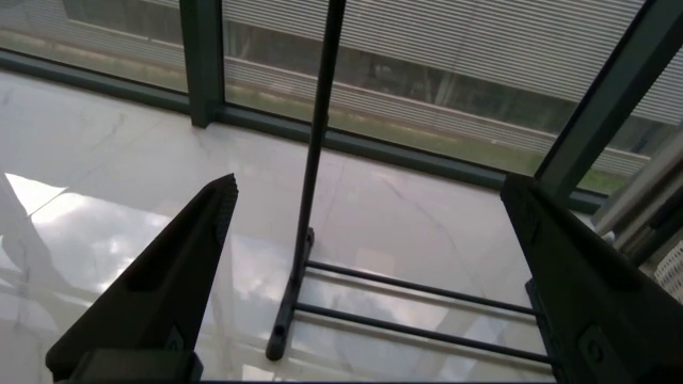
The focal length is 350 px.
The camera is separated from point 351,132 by one hundred fifty-eight centimetres.
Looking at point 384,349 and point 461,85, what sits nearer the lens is point 384,349.
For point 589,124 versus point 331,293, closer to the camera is point 331,293.
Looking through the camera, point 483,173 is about one hundred fifty-two centimetres away.
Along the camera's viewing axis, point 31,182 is one hundred eleven centimetres out.
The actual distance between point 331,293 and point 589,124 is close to one hundred fourteen centimetres.
